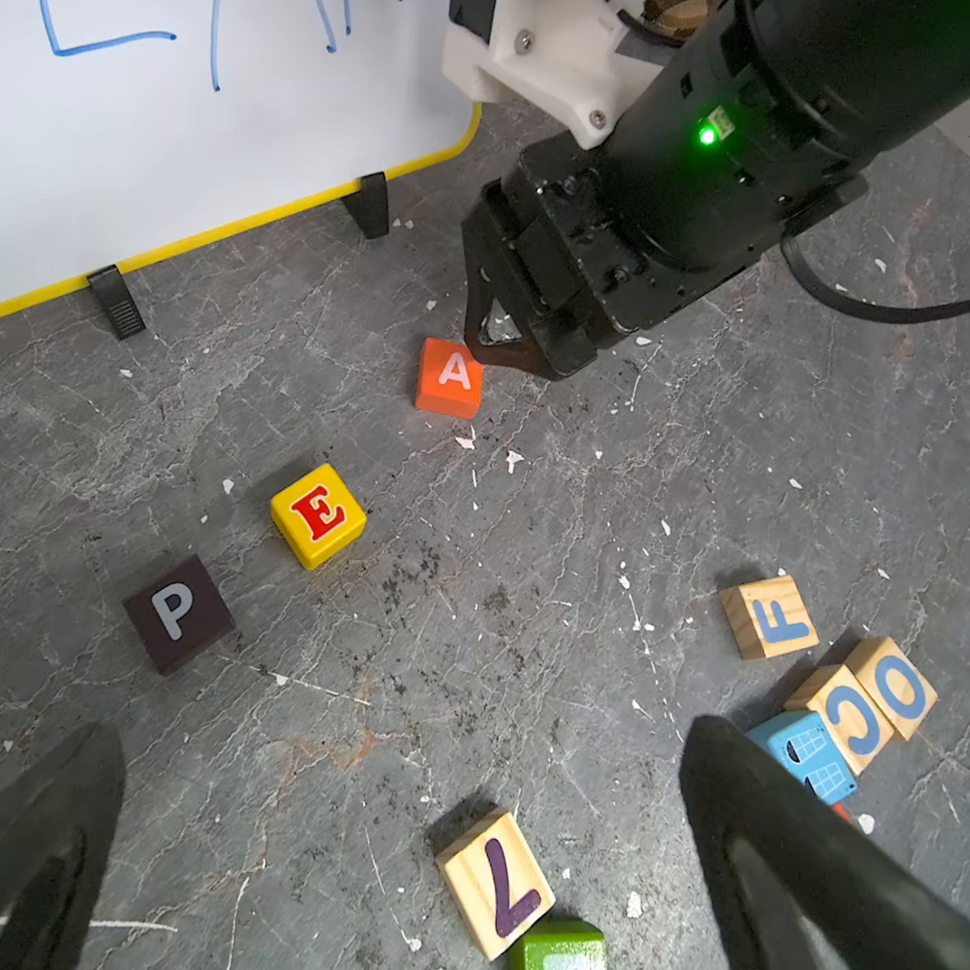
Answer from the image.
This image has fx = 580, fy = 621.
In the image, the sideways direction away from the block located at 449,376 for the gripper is left.
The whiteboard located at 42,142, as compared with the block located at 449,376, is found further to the left in the image.
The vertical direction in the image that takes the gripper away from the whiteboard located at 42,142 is down.
